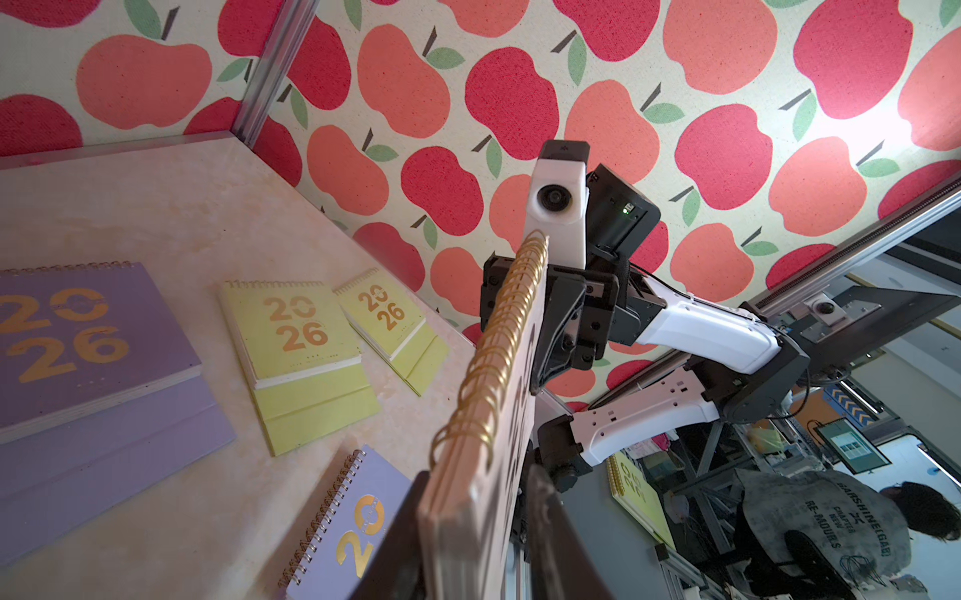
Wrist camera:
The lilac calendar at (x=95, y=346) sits 0.396 m from the gripper's fingertips.
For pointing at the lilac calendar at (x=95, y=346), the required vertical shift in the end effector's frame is down.
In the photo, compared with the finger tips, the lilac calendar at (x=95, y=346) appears higher.
